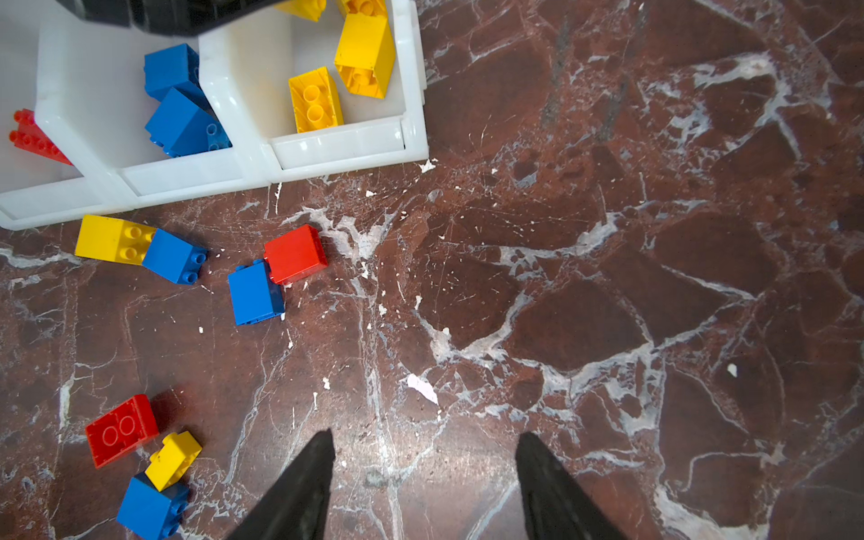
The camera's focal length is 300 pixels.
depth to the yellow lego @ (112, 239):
23.8 cm
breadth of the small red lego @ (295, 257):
4.2 cm
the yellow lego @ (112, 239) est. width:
3.1 cm
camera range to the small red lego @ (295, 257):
23.1 cm
